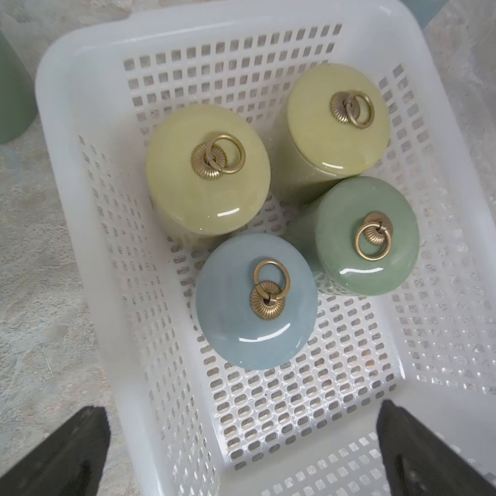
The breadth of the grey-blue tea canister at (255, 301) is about 7.6 cm.
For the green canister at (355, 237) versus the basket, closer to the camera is the green canister.
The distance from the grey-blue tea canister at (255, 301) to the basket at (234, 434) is 14.3 cm.
